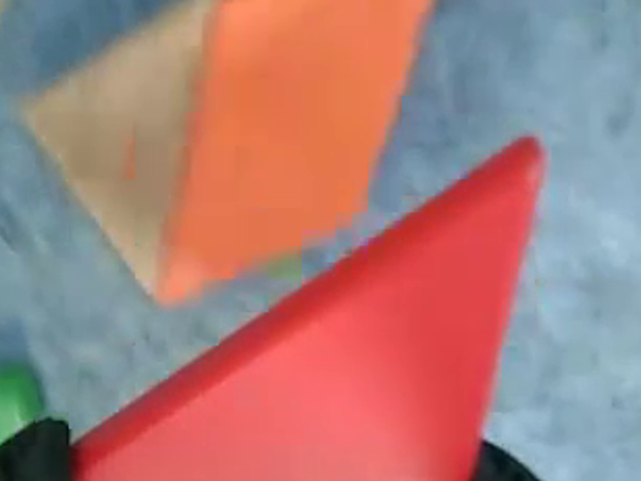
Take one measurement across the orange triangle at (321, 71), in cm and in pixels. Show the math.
Physical size ≈ 2.6 cm
Edges: (209, 33), (398, 98)
Size in the image = √((398 − 209)² + (98 − 33)²) = 200 px
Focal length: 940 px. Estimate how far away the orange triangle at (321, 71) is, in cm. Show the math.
Depth = focal length × physical size ÷ size in the image = 940 × 2.6 ÷ 200 = 12.2 cm
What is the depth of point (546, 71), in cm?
12.4
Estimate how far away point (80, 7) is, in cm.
13.1
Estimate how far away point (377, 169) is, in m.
0.136
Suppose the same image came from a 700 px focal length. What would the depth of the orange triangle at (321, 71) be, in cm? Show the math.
Depth = focal length × physical size ÷ size in the image = 700 × 2.6 ÷ 200 = 9.1 cm
